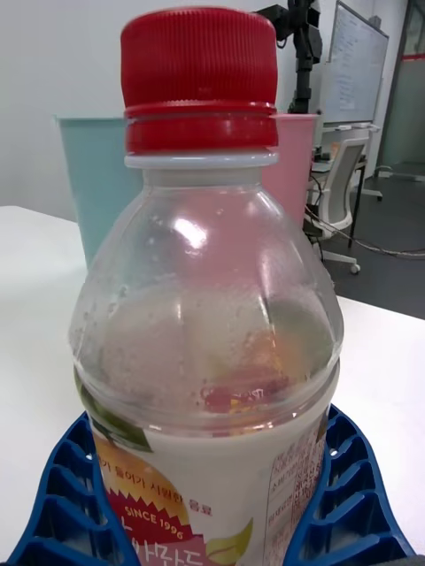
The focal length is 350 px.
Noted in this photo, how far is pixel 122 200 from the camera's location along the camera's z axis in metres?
0.423

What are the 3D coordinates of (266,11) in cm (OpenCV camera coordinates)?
(13.0, -61.5, 76.6)

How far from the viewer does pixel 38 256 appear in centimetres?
61.0

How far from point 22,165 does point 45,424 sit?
146.3 cm

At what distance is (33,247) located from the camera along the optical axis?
648mm

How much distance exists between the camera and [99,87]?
1.615 m

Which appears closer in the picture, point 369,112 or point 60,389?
point 60,389

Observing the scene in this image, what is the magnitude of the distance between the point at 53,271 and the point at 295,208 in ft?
1.273

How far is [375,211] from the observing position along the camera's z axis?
3.973 m

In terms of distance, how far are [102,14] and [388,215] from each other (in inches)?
133.15

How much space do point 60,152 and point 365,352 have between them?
5.261 feet

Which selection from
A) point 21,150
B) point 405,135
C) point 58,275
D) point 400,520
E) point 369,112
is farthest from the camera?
point 405,135

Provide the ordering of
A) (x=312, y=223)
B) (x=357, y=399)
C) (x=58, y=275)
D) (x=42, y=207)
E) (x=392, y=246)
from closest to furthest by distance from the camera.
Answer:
1. (x=357, y=399)
2. (x=58, y=275)
3. (x=42, y=207)
4. (x=312, y=223)
5. (x=392, y=246)

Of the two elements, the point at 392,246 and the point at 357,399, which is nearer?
the point at 357,399

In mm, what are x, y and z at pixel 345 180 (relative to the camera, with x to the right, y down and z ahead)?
(871, -670, 2201)

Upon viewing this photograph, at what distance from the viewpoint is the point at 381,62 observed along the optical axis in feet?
12.744

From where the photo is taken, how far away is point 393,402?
29.5cm

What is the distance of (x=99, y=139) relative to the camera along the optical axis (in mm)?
389

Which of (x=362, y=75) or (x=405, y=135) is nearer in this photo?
(x=362, y=75)

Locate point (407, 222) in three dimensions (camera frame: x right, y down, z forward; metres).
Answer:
(2.072, -0.663, 3.590)

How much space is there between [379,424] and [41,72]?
1.691 m

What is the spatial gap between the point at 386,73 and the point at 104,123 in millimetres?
6166

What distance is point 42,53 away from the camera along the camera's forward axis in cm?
137.2
